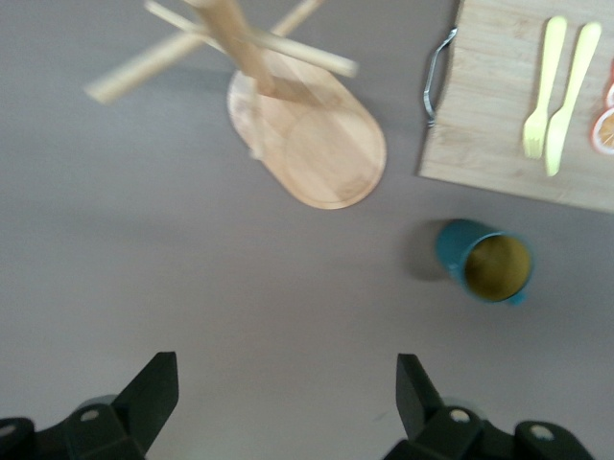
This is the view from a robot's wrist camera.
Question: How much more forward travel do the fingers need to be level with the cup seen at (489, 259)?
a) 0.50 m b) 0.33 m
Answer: b

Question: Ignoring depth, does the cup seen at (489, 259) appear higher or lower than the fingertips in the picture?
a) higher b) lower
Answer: a

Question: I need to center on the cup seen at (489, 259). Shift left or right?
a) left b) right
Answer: b

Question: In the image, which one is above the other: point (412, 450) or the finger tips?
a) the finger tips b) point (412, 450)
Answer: a

